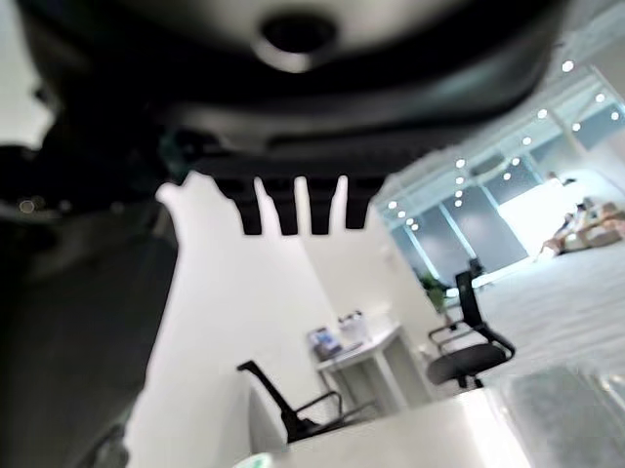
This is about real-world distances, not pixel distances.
Now find how far the spot at [586, 412] is from the spot at [126, 303].
Answer: 33.3cm
Any idea how far the spot at [72, 209] is from the spot at [135, 218]?
Answer: 1.2cm
Say the depth of the spot at [586, 412].
Answer: 23.1cm
